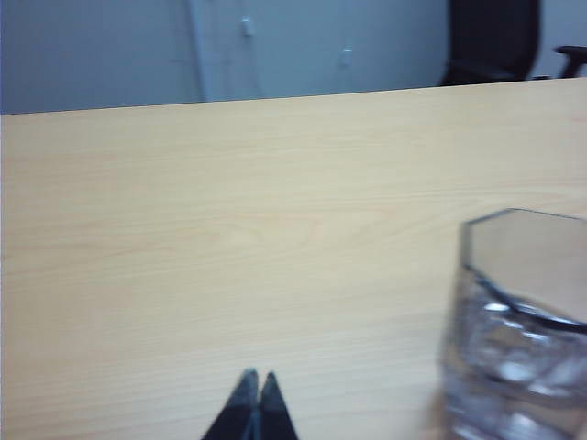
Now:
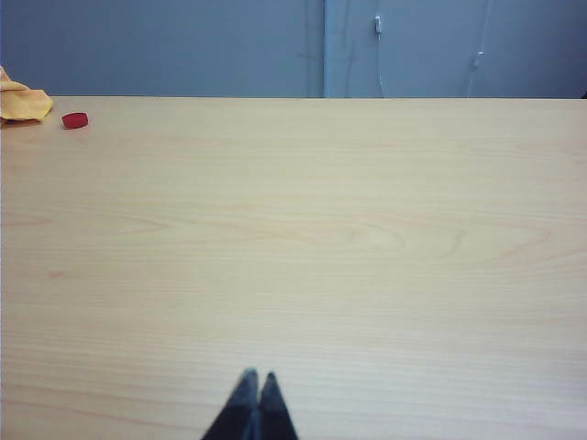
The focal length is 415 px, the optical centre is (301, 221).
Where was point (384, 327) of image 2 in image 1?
[244, 326]
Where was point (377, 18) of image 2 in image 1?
[245, 21]
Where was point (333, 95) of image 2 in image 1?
[213, 99]
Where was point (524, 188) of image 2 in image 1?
[372, 174]
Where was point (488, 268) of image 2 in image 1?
[340, 252]
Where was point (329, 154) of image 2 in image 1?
[192, 161]
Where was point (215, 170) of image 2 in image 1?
[65, 191]
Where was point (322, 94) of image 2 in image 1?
[202, 99]
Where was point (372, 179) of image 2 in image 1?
[236, 181]
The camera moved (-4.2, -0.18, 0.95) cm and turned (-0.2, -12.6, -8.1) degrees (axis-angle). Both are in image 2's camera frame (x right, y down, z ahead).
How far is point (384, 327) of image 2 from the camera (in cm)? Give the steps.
Same point in image 1: (244, 326)
Lens distortion: small
Without the rotation = (244, 326) rotated by (0.2, 12.6, 8.1) degrees = (321, 321)
Parallax in x = 321 - 384 = -63 px
Pixels from centre = 321 - 301 = 20 px
Depth = (focal length × move right - pixels from centre × move ahead) / parallax = (415 × (-4.2) - 20 × 0.95) / (-63) = (-1743 - 19) / (-63) = -1762 / (-63) = 28.0 cm
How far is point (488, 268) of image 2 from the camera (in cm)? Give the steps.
Same point in image 1: (340, 252)
Lens distortion: small
Without the rotation = (340, 252) rotated by (0.2, 12.6, 8.1) degrees = (430, 264)
Parallax in x = 430 - 488 = -58 px
Pixels from centre = 430 - 301 = 129 px
Depth = (focal length × move right - pixels from centre × move ahead) / parallax = (415 × (-4.2) - 129 × 0.95) / (-58) = (-1743 - 122.55) / (-58) = -1865.55 / (-58) = 32.2 cm
